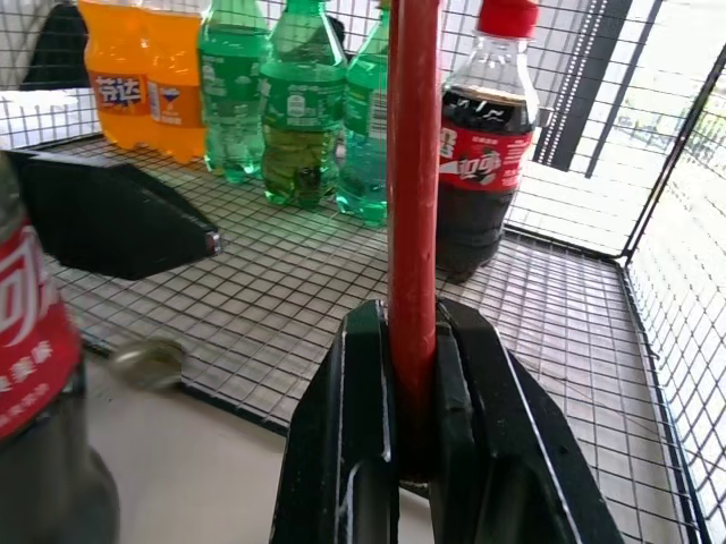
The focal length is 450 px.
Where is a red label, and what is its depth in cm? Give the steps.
Location: (480, 161)
Edge pixels: (478, 190), (487, 133)
Size in the image = √((487 - 478)² + (190 - 133)²) = 58 px
Actual size ≈ 3.0 cm
Distance from the camera = focal length × actual size / size in the image = 450 × 3.0 / 58 = 23.3 cm
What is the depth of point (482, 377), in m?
0.065
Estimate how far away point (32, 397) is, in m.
0.094
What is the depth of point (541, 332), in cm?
25.6
